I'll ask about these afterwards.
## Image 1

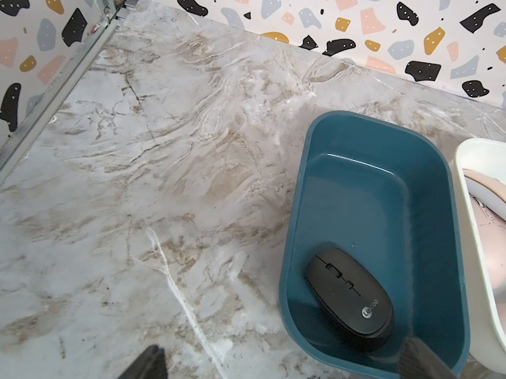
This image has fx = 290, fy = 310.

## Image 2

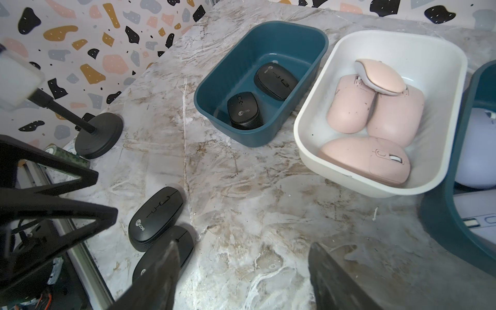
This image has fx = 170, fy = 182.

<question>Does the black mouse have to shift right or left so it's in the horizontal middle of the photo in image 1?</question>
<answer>Left.</answer>
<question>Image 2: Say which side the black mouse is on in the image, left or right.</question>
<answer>Left.</answer>
